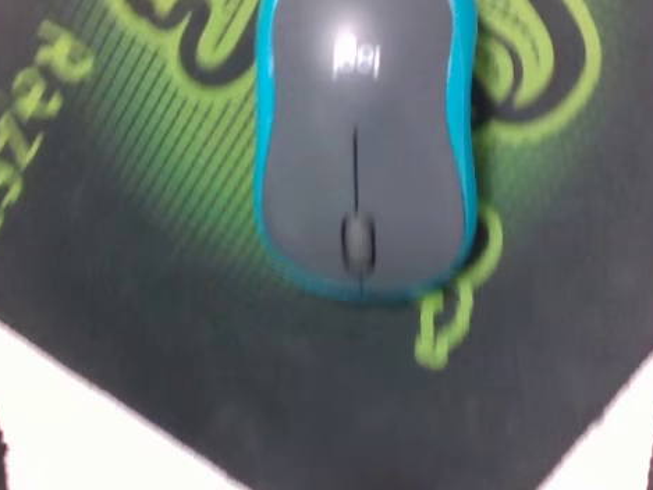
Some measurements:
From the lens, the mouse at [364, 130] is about 21.1 cm away.
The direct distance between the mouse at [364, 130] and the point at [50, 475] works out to 16.1 cm.
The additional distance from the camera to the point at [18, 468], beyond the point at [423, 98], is 7.1 cm.
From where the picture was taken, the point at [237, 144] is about 24.5 cm away.
